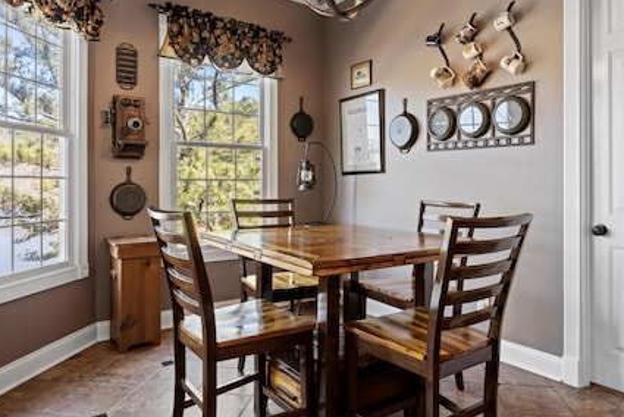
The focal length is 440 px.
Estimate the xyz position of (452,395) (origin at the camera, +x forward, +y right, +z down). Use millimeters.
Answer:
(2420, 778, 1025)

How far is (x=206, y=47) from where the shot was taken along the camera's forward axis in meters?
3.57

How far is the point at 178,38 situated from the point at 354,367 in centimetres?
281

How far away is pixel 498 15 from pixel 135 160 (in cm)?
278

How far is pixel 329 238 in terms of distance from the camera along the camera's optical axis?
86.2 inches

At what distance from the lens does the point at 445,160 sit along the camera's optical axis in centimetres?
322

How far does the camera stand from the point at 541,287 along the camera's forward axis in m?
2.68

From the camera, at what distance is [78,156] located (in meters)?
3.10

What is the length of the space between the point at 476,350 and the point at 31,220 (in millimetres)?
2726

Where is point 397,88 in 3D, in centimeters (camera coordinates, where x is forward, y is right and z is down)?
(361, 72, -100)

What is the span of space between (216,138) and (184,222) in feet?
8.01

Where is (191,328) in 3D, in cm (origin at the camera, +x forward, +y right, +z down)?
(179, -47, 47)

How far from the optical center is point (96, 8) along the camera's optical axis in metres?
2.97

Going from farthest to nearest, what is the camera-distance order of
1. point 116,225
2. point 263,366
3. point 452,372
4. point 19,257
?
point 116,225 → point 19,257 → point 263,366 → point 452,372

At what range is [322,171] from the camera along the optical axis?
174 inches

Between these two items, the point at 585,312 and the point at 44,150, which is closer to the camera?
the point at 585,312

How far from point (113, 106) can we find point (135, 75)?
0.99 ft

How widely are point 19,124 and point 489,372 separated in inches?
115

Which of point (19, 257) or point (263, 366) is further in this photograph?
point (19, 257)

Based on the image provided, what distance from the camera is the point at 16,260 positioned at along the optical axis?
9.06ft

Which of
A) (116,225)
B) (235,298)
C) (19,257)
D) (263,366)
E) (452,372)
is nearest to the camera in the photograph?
(452,372)

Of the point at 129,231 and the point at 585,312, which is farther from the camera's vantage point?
the point at 129,231

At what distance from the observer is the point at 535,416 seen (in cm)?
220
